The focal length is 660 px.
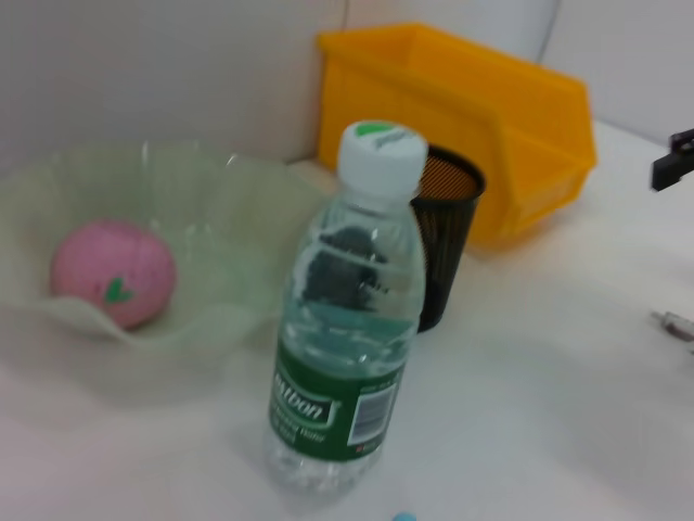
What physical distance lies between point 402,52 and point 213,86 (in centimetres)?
21.8

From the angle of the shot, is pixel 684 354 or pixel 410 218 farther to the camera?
pixel 684 354

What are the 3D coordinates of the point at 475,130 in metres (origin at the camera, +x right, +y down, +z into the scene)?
(0.101, -0.098, 0.492)

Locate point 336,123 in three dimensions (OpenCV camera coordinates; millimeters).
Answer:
(-2, -126, 595)

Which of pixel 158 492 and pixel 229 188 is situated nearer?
pixel 158 492

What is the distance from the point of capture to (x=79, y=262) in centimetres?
36.1

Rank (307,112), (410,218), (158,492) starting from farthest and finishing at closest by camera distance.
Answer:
1. (307,112)
2. (158,492)
3. (410,218)

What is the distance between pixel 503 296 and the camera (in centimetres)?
49.1

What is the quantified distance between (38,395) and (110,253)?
0.082 meters

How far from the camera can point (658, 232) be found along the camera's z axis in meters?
0.622

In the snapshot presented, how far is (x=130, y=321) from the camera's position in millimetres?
378

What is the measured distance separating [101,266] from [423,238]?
7.22 inches

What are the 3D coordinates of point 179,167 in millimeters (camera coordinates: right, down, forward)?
(-118, -70, 489)

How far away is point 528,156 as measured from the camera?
23.64 inches

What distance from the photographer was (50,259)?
41.1 cm

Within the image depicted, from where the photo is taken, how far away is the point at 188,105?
50.7cm

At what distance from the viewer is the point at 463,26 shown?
2.384 feet

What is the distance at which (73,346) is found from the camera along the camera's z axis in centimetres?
37.9

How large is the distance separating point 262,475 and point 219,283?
0.157 m

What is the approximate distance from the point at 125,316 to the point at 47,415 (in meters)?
0.065

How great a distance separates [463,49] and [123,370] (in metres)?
0.432

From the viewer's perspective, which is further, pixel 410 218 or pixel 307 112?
pixel 307 112

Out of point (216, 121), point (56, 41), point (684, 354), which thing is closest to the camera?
point (56, 41)
